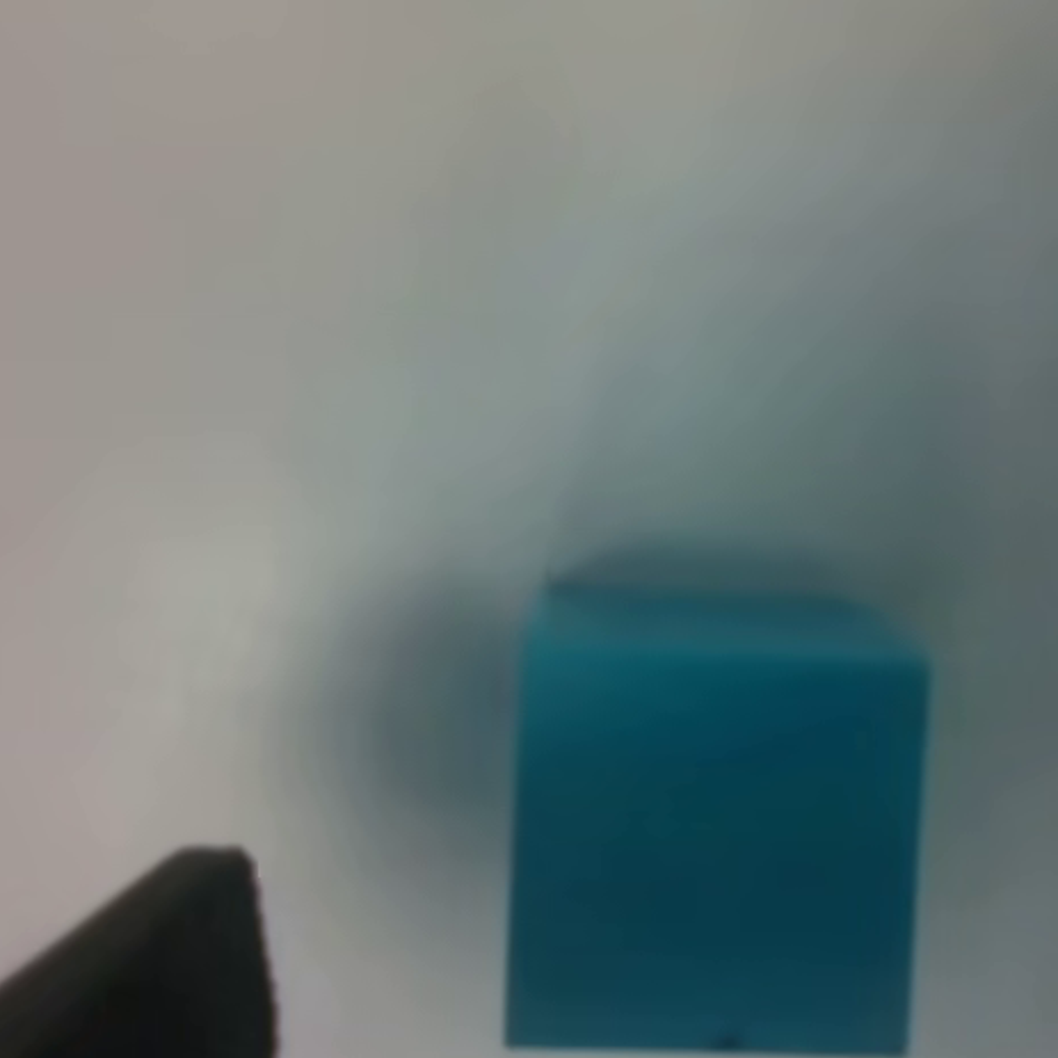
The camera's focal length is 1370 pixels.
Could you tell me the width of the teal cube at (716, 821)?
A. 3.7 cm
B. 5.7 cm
A.

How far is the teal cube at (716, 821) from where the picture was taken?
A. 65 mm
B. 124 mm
B.

